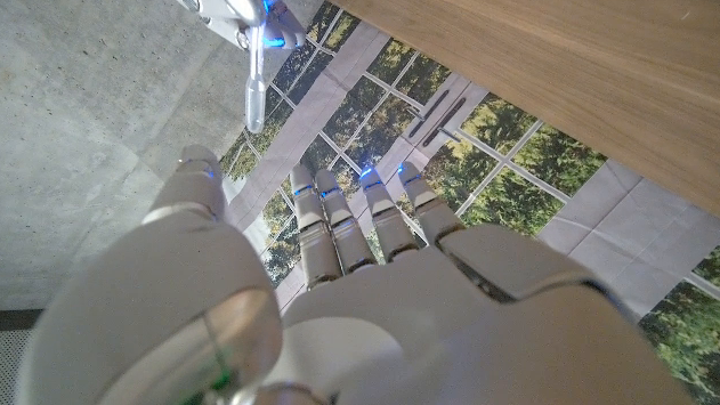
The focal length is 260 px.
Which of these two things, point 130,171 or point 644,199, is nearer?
point 644,199

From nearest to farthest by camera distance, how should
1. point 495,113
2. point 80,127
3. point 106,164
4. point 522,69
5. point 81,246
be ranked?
point 522,69 < point 495,113 < point 80,127 < point 106,164 < point 81,246

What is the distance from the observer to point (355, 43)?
76.9 cm

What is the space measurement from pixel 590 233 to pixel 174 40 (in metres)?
1.049

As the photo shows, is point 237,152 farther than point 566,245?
Yes

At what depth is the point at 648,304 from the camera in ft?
1.119

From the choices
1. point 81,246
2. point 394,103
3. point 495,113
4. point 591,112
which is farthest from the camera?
point 81,246

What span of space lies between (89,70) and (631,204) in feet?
3.871

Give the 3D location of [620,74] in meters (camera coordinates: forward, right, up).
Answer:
(0.298, 0.295, 0.133)

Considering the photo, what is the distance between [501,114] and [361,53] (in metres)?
0.436

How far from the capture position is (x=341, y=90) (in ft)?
2.428

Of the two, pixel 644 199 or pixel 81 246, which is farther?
pixel 81 246

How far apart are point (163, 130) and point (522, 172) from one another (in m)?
1.029

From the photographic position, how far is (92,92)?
2.264 feet

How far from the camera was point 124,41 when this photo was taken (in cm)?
66.9

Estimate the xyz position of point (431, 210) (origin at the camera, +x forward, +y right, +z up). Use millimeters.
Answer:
(123, 34, -4)

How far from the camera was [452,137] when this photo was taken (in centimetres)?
53.6

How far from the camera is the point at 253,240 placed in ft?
2.449

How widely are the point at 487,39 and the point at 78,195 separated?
1.197 metres

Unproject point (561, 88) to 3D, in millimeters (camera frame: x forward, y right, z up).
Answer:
(377, 292, 151)

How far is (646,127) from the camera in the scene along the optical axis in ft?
1.054

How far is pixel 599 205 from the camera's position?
0.394 m

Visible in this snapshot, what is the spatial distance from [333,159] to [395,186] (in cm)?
20.1
